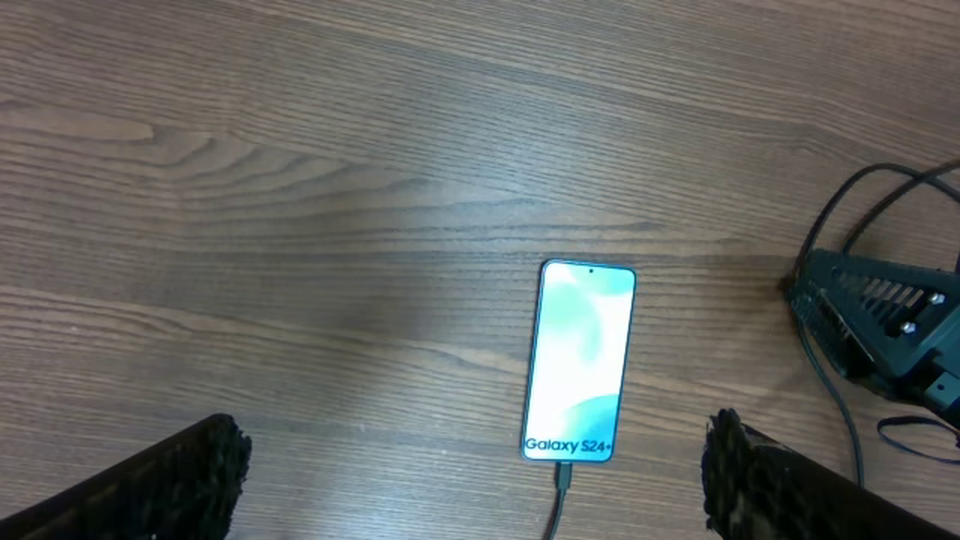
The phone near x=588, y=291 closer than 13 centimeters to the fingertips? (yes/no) no
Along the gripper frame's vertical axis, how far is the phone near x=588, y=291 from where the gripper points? down 10.7 centimeters
